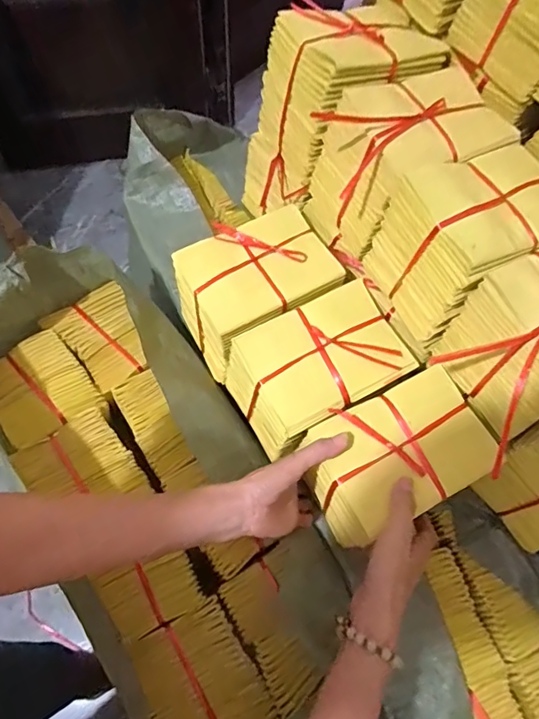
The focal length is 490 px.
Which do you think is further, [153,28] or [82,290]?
[153,28]

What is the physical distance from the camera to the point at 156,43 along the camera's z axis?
61.86 inches

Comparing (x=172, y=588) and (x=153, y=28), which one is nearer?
(x=172, y=588)

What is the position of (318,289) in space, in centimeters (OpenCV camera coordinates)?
(5.4, -7.8, 54.4)

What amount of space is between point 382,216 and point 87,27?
4.829 ft

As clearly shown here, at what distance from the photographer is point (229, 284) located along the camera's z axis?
543 mm

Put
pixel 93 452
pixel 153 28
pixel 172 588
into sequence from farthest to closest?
pixel 153 28 → pixel 93 452 → pixel 172 588

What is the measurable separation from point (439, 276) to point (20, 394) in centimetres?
51.2

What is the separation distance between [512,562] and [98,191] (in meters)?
1.634

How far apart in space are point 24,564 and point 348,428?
296 millimetres

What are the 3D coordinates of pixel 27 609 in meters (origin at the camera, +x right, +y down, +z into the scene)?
(-0.587, 0.607, 1.170)

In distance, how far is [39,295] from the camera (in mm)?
619

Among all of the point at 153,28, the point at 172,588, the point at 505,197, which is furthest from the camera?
the point at 153,28

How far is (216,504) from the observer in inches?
16.73

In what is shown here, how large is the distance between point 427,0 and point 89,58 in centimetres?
140.4

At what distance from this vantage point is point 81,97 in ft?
5.377

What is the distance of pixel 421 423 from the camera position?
0.486 metres

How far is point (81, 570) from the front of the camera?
0.369 m

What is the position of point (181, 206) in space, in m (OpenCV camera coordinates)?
(-0.130, -0.225, 0.724)

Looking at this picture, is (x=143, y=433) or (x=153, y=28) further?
(x=153, y=28)

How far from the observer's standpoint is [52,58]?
1.572 m

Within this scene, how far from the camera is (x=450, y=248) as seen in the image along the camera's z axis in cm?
43.7

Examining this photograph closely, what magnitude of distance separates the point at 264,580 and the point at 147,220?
1.743 feet
